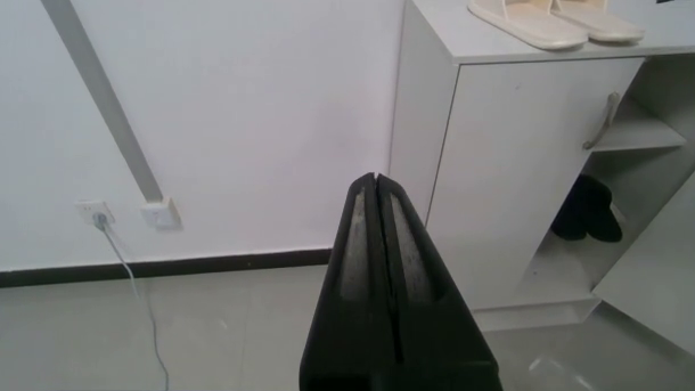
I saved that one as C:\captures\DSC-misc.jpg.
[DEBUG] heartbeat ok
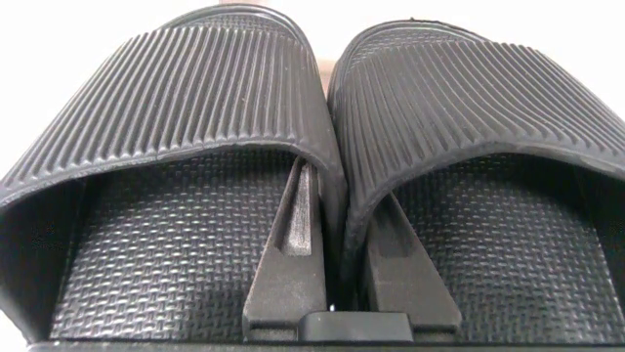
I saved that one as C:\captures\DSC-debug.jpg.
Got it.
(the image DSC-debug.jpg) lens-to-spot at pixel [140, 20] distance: 0.27 m.
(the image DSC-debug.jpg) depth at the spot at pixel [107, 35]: 0.28 m.
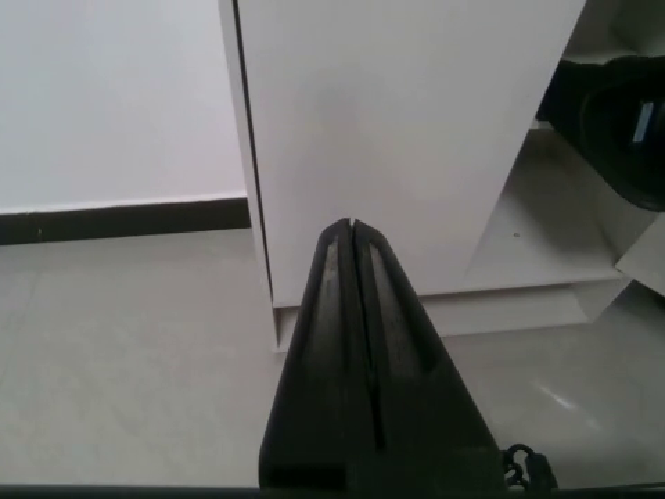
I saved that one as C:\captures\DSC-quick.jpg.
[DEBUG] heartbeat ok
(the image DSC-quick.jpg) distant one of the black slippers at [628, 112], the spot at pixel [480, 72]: The black slippers at [628, 112].
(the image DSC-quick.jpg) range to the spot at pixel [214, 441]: 0.62 m.
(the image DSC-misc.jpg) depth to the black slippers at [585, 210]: 0.86 m.
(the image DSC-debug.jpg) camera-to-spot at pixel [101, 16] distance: 0.27 m.
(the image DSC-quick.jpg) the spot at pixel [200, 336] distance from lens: 0.71 m.
